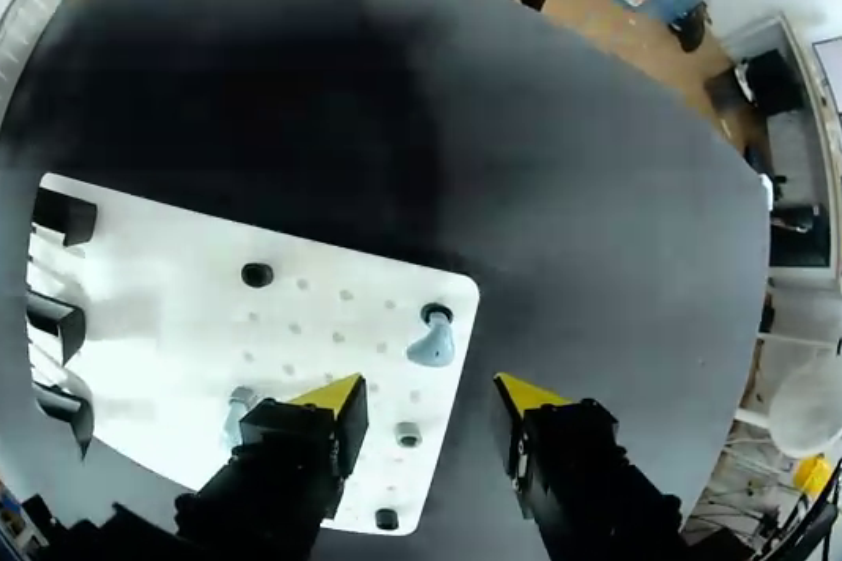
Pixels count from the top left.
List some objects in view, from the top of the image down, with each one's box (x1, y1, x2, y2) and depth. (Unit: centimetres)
1. white pegboard: [28, 175, 479, 536], 12.3 cm
2. light blue plastic part: [407, 312, 456, 367], 11.8 cm

